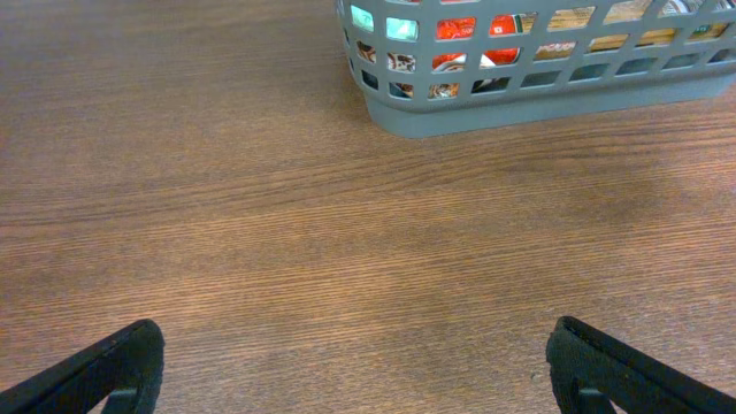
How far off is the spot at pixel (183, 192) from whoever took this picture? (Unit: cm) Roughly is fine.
about 27 centimetres

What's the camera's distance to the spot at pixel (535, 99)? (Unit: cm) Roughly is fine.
about 29 centimetres

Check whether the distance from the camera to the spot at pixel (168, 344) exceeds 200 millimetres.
no

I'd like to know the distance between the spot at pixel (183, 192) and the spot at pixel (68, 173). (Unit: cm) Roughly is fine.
about 10 centimetres

